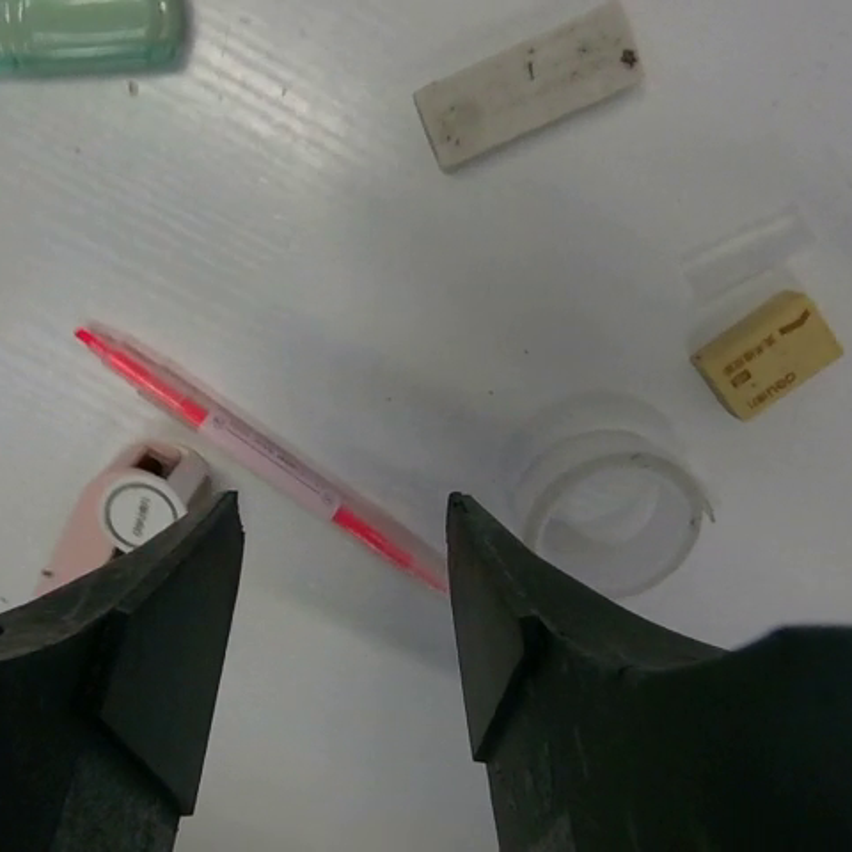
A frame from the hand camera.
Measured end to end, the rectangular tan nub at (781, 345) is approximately three centimetres.
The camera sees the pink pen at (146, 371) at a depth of twenty centimetres.
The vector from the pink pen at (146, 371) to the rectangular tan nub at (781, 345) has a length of eighteen centimetres.
